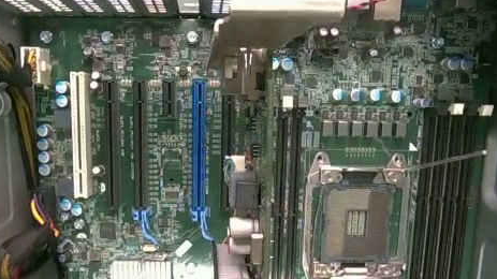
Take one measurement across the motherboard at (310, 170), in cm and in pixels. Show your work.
Real size ≈ 31.8 cm
Edge pixels: (40, 160), (480, 177)
Apparent size = sqrt((480 - 40)^2 + (177 - 160)^2) = 440 px
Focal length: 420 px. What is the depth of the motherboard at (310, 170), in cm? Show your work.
Distance from the camera = focal length * real size / apparent size = 420 * 31.8 / 440 = 30.4 cm
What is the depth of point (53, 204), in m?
0.300
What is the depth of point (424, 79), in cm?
29.7
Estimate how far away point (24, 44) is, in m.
0.291
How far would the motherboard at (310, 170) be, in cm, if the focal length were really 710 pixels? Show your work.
Distance from the camera = focal length * real size / apparent size = 710 * 31.8 / 440 = 51.3 cm
